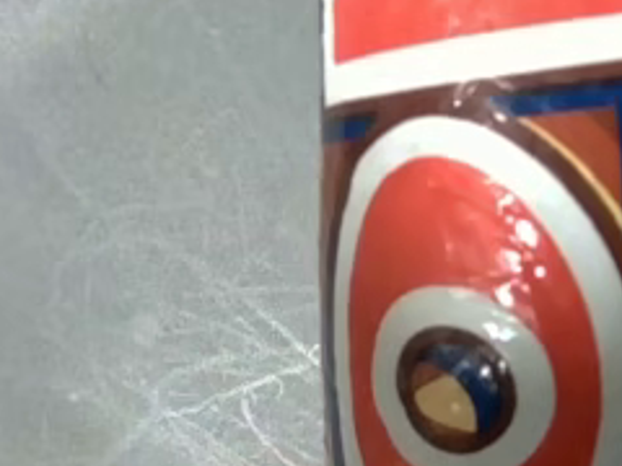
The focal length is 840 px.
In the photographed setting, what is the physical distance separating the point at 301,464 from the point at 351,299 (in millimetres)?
40

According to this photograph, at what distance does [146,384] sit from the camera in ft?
0.312

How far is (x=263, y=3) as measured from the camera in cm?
8.1

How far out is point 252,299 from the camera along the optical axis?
8.9cm

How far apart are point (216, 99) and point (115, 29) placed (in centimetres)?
1.1

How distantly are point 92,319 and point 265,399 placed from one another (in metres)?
0.020

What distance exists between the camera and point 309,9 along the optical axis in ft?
0.261

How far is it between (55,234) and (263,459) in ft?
0.106

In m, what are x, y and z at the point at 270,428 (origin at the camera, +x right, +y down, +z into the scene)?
(-0.004, 0.021, 0.092)

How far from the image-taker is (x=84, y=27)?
86 mm

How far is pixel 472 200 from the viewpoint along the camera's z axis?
0.051 m

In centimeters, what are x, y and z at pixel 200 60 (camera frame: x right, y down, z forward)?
(-1.0, -1.6, 8.4)

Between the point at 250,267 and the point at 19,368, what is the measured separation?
0.101ft

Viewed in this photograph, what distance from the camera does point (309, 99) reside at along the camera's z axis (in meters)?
0.082

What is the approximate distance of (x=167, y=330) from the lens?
9.2cm

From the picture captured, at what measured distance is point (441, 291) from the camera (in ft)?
0.173

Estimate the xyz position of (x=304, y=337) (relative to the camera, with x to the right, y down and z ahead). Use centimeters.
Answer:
(0.0, 1.1, 8.8)
